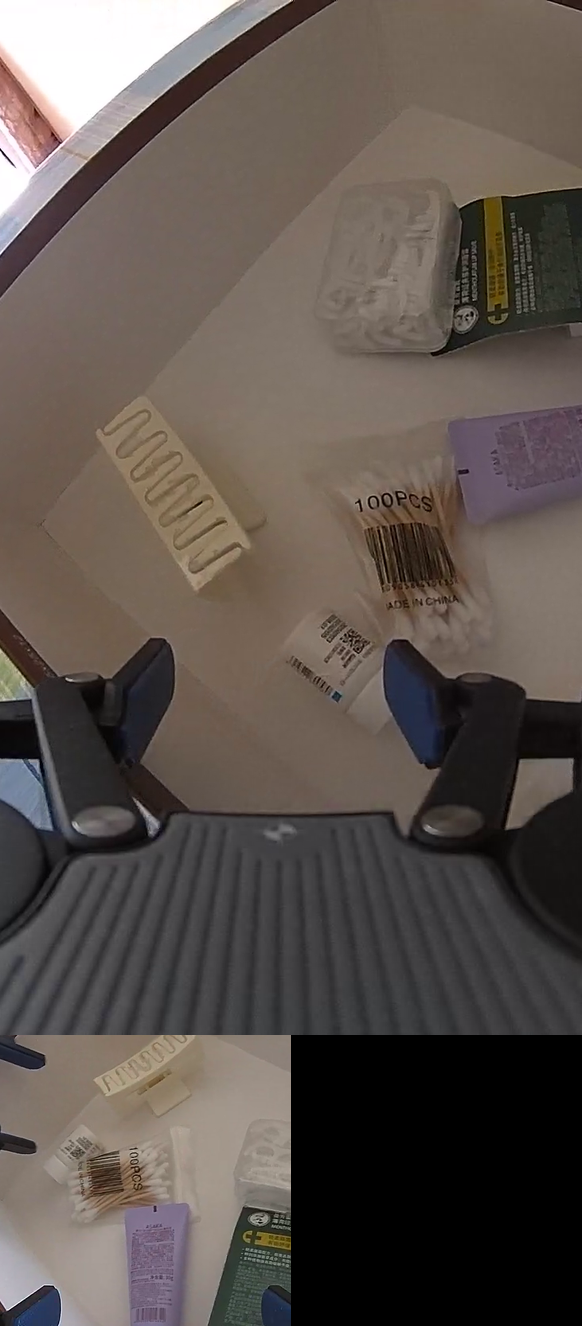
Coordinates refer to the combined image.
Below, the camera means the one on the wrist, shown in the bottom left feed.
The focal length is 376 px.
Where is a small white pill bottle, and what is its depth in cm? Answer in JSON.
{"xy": [71, 1152], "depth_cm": 28.5}
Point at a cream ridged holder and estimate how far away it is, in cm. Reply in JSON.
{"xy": [153, 1070], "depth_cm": 26.7}
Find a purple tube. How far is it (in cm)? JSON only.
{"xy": [156, 1270], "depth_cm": 23.0}
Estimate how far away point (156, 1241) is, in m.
0.244
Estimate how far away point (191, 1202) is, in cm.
26.0
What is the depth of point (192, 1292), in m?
0.235
